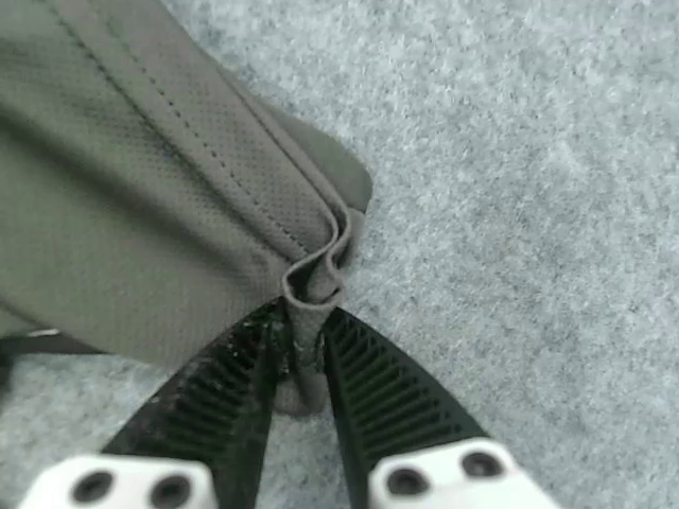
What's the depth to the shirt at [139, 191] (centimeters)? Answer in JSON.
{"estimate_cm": 11.2}

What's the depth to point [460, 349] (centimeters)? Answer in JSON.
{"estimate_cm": 14.5}

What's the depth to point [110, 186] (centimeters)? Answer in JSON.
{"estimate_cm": 11.1}

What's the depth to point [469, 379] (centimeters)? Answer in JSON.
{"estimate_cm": 14.7}

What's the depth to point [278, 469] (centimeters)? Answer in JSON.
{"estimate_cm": 13.1}

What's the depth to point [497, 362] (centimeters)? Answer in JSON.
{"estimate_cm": 15.0}

